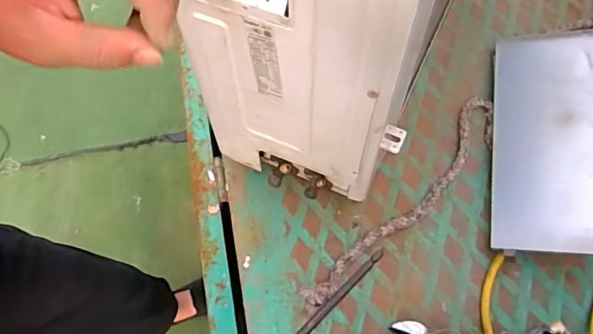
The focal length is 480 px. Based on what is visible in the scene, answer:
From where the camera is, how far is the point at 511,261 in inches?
28.10

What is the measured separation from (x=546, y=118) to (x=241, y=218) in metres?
0.526

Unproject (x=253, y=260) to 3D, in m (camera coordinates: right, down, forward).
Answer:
(-0.066, 0.144, 0.743)

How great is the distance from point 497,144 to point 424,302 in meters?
0.289

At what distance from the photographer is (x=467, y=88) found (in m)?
0.847

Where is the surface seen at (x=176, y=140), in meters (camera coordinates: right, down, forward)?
(-0.372, -0.082, 1.481)

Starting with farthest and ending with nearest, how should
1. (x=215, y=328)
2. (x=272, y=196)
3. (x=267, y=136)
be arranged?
(x=272, y=196) > (x=215, y=328) > (x=267, y=136)

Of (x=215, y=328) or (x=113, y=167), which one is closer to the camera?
(x=215, y=328)

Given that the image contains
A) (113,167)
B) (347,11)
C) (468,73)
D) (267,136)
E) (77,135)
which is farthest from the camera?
(77,135)

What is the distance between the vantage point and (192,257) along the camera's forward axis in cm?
129.3

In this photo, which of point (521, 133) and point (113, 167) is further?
point (113, 167)

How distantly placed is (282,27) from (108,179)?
1143 mm

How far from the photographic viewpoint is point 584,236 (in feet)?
2.204

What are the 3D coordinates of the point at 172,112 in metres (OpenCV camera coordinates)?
(-0.422, -0.185, 1.626)

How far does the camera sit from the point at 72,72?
66.65 inches

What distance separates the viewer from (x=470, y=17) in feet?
3.080

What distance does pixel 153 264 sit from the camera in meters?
1.296

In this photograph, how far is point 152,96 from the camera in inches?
65.10

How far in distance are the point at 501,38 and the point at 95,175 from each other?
1.158 metres

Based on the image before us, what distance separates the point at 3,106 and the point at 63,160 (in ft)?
1.167

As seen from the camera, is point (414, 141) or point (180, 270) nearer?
point (414, 141)

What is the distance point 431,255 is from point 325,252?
164mm

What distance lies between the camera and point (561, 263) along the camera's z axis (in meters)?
0.725
